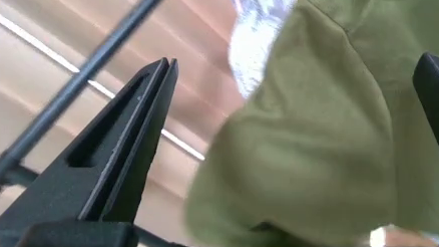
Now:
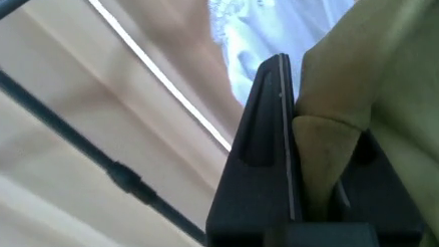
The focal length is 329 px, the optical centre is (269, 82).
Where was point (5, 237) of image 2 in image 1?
out of view
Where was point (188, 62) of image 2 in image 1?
[211, 128]
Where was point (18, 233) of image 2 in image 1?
out of view
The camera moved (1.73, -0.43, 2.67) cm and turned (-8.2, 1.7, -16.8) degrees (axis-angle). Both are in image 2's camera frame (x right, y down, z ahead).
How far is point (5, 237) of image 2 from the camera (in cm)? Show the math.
Match in image 1: out of view, so can't triangulate
Estimated depth ≈ 83.3 cm
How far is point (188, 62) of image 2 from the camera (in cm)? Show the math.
Match in image 1: (211, 128)
Lens distortion: small
Corrected for the turn = (211, 128) rotated by (8.2, -1.7, 16.8) degrees = (197, 61)
Disparity in x = 197 - 188 = 9 px, too small to triangulate
Estimated depth ≈ 79.6 cm
